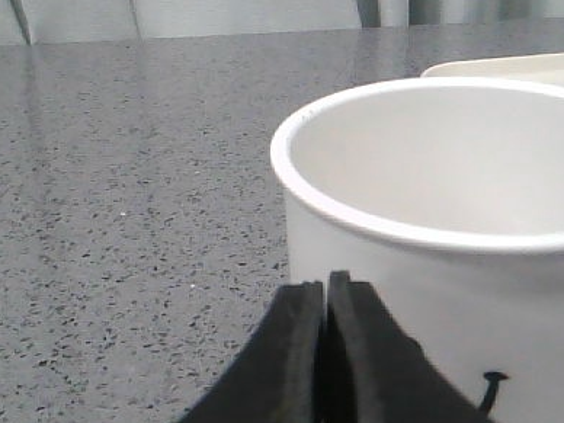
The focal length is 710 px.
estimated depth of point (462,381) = 14.4 centimetres
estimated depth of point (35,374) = 23.4 centimetres
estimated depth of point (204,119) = 42.4 centimetres
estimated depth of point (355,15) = 59.2 centimetres
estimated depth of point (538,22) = 58.4 centimetres
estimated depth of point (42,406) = 22.2 centimetres
